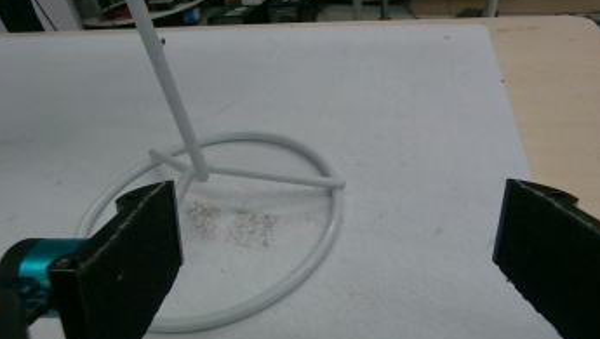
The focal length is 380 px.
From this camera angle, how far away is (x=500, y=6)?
2186 millimetres

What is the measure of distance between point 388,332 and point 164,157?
0.17m

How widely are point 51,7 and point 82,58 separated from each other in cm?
165.5

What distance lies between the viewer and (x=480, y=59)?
309mm

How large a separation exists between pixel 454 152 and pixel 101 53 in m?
0.40

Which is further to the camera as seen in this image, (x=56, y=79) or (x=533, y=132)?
(x=56, y=79)

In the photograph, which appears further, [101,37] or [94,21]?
[94,21]

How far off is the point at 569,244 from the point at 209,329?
12.2cm

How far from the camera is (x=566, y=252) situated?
7.2 centimetres

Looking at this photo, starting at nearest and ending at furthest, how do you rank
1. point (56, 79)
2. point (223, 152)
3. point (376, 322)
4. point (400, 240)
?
point (376, 322) → point (400, 240) → point (223, 152) → point (56, 79)

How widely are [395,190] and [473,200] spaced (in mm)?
37

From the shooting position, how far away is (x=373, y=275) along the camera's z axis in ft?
0.51

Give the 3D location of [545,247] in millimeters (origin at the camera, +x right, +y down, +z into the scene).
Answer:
(51, 16, 78)

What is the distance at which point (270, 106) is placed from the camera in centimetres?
28.2

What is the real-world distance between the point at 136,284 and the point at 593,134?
284mm

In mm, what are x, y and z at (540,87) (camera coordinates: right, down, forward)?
(190, -65, 301)

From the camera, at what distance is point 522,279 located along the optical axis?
0.278 feet

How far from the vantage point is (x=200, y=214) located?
0.645 ft

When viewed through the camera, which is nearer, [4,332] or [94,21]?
[4,332]

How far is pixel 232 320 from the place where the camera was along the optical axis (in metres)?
0.14

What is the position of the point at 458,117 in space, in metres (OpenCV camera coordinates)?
(0.101, -0.033, 0.244)

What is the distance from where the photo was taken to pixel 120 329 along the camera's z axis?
6.9 cm

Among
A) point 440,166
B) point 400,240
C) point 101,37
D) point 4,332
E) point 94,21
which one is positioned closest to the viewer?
point 4,332
